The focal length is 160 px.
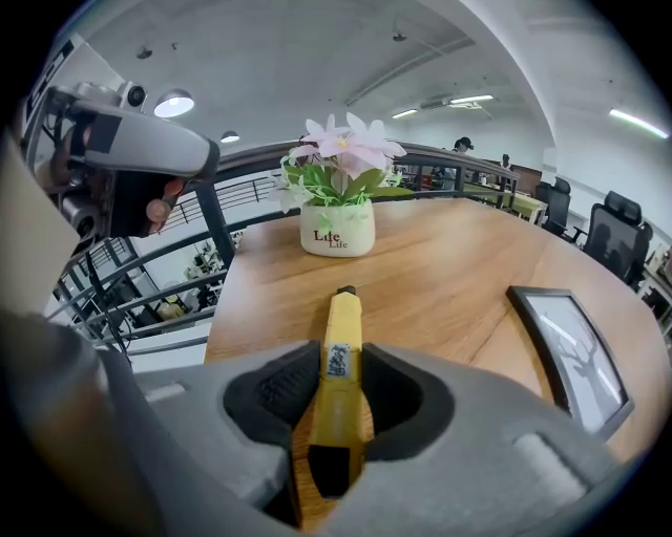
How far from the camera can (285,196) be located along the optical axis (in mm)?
200

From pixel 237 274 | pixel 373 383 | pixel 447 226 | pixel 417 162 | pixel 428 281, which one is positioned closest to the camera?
pixel 373 383

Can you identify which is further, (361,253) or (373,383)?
(361,253)

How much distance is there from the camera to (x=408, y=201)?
22.25 inches

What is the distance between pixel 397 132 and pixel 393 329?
6.34 meters

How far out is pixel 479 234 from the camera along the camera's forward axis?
11.98 inches

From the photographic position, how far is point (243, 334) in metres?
0.14

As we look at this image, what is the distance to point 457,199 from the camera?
0.63m

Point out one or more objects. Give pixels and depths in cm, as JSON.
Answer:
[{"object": "flower pot", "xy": [336, 226], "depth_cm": 22.2}]

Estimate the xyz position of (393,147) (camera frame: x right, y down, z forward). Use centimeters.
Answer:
(6.4, -13.8, 15.6)

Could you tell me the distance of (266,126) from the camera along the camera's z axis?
364.3 centimetres

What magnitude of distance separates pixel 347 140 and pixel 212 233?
57.3 centimetres

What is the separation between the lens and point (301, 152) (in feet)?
0.49

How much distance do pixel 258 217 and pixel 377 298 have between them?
0.54m

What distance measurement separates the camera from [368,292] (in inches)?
7.30

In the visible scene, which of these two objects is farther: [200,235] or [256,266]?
[200,235]

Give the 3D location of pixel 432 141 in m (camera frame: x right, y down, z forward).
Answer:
(3.214, -4.291, 4.172)

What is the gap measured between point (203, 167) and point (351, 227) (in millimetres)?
184
